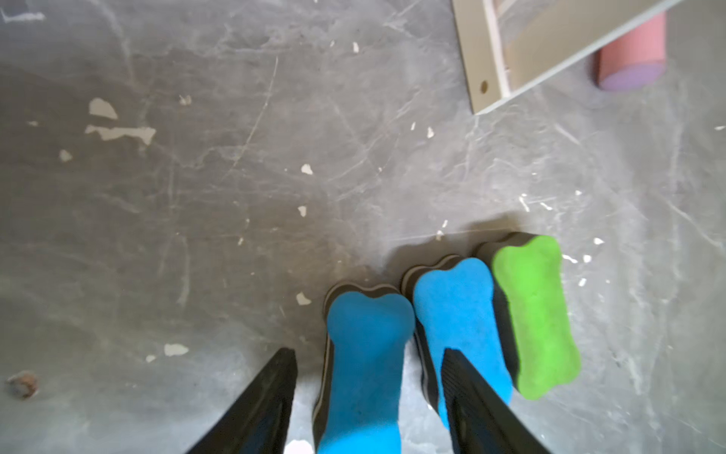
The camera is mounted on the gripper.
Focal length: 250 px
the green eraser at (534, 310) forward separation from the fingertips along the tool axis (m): 0.026
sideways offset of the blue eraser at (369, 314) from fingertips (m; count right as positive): 0.002
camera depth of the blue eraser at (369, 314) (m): 0.104
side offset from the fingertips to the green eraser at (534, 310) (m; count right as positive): 0.080
